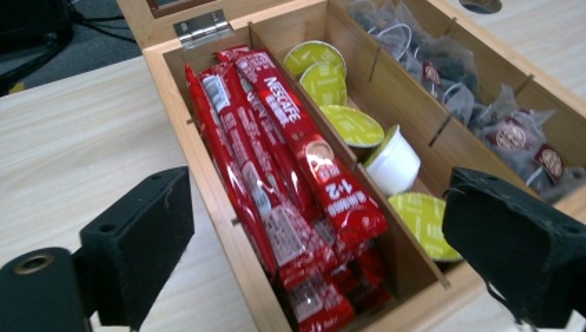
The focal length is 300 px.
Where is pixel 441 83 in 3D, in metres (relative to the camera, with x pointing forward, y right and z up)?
(0.216, 0.109, 0.059)

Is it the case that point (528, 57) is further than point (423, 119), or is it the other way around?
point (528, 57)

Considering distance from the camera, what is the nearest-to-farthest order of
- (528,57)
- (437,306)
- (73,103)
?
(437,306)
(73,103)
(528,57)

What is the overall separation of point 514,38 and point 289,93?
0.992 ft

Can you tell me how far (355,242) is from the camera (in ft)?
0.457

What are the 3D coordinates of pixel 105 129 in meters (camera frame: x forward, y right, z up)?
(0.268, -0.168, 0.032)

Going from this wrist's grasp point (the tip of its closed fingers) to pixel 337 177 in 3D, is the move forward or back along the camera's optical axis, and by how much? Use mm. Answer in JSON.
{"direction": "forward", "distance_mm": 38}

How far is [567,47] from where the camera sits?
31.8 cm

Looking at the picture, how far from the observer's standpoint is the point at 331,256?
5.65 inches

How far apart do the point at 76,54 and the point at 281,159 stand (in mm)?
1487

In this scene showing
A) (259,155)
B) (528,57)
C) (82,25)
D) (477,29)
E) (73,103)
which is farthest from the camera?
(82,25)

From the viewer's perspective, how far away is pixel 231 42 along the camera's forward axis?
0.741 feet

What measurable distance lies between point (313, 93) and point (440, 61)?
100 mm

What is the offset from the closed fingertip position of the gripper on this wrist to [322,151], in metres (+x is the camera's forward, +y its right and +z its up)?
(0.046, 0.006, 0.014)

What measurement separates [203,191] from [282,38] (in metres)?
0.155

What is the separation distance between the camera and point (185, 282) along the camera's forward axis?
0.201 meters

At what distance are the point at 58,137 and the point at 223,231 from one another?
0.721 feet

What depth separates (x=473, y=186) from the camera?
0.082m

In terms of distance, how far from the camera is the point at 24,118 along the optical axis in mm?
275

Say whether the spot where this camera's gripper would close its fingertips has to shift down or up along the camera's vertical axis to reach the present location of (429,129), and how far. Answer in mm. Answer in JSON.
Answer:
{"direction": "up", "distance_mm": 30}

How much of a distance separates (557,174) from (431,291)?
0.365 feet

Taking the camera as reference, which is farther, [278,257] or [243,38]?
[243,38]

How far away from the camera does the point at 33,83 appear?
1.165 meters

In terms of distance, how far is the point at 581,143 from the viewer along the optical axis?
180mm

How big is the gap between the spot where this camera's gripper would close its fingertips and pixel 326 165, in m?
0.042

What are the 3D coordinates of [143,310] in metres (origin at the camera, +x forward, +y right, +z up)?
(0.070, -0.035, -0.034)

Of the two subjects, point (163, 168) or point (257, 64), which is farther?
point (163, 168)
